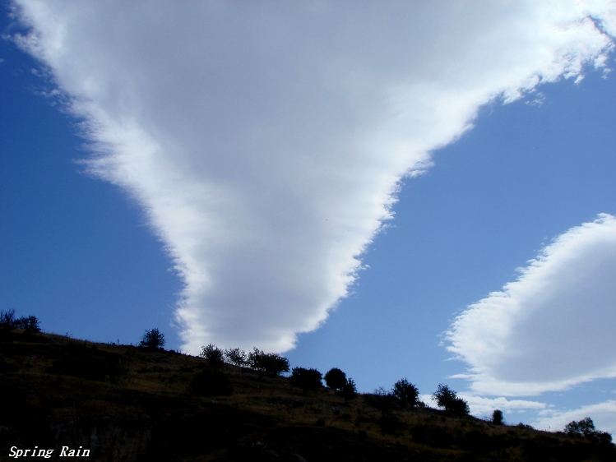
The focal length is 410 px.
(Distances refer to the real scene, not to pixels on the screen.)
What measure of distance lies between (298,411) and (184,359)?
35.3 meters

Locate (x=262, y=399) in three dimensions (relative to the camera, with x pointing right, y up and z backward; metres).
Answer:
(-5.21, -19.41, -47.44)

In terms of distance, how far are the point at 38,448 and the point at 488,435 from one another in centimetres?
4047

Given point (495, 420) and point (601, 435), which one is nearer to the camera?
point (601, 435)

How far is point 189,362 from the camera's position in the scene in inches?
2763

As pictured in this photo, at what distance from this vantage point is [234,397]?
4657 centimetres

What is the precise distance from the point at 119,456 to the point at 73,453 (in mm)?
3308

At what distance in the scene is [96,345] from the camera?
66560 mm

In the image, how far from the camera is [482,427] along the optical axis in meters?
47.9

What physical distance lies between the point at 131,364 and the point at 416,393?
48.5m

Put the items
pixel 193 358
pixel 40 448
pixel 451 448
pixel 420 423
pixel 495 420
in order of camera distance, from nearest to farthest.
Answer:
1. pixel 40 448
2. pixel 451 448
3. pixel 420 423
4. pixel 495 420
5. pixel 193 358

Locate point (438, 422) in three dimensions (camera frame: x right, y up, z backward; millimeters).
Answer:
(15669, -23005, -49452)

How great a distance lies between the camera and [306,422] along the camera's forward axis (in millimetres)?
37973

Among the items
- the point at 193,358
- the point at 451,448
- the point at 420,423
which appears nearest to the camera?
the point at 451,448

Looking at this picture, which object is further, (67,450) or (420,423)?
(420,423)

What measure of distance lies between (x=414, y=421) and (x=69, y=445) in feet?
116

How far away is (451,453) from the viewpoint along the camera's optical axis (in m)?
34.0

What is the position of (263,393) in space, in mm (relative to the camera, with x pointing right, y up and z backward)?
(-5773, -21158, -53534)

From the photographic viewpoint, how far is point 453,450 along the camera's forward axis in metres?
35.7

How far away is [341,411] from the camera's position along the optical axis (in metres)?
48.8

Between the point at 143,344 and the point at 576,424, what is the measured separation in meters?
76.1

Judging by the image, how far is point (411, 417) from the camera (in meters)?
50.0

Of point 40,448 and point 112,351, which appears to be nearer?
point 40,448
